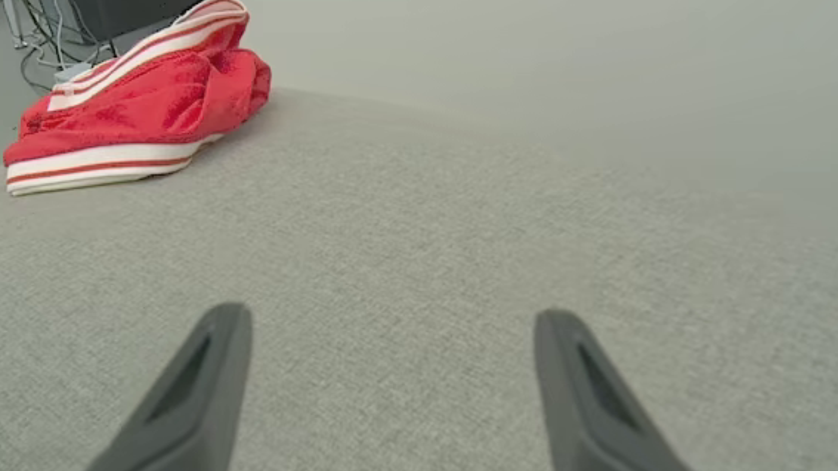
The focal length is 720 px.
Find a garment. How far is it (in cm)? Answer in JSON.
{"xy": [126, 121], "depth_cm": 41.0}
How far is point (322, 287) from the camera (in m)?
0.30
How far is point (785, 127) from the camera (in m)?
0.60
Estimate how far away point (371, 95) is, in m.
0.93
